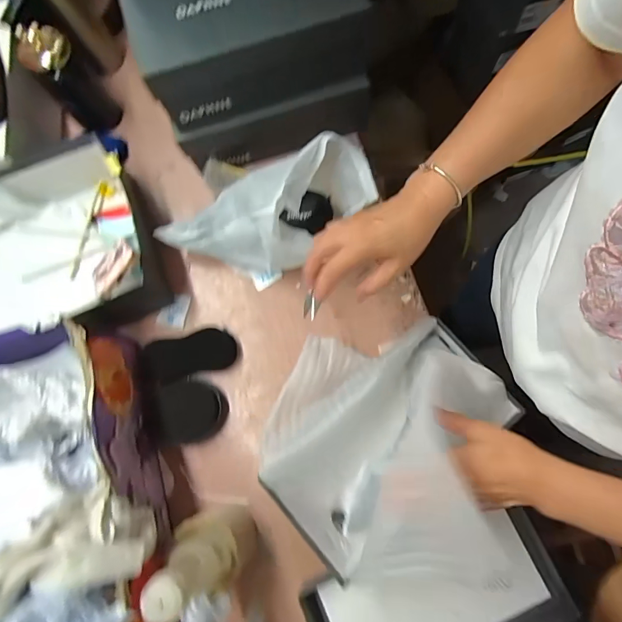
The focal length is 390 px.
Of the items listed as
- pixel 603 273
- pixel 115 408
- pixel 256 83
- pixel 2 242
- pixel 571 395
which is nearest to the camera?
pixel 603 273

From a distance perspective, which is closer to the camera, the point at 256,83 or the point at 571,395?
the point at 571,395

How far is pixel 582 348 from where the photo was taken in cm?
30.3

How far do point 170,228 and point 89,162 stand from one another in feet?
0.586

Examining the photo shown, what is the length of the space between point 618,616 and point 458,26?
46.29 inches

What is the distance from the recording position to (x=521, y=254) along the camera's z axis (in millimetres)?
409

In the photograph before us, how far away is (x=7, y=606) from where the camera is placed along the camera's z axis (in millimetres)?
384

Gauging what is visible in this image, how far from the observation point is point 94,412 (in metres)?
0.469

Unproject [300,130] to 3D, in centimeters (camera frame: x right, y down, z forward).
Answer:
(-1.4, -28.5, 62.8)

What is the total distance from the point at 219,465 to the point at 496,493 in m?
0.375

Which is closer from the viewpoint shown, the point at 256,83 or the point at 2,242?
the point at 256,83

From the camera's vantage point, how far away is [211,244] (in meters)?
0.592

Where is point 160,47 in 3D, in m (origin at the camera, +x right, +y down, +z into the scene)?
(-0.178, -0.318, 0.501)

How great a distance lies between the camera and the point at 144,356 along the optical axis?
0.582m

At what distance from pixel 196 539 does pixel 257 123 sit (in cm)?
56.9

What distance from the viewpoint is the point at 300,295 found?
2.001ft

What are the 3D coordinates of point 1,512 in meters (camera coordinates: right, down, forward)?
(-0.310, 0.205, 0.419)

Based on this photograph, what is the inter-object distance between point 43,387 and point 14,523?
14.0 cm

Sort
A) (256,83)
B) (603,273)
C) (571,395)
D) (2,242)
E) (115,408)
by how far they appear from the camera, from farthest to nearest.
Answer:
(2,242), (256,83), (115,408), (571,395), (603,273)

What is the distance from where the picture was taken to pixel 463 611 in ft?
1.602

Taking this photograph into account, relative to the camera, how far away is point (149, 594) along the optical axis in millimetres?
362

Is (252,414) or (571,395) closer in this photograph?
(571,395)

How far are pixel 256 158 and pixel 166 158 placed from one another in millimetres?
165
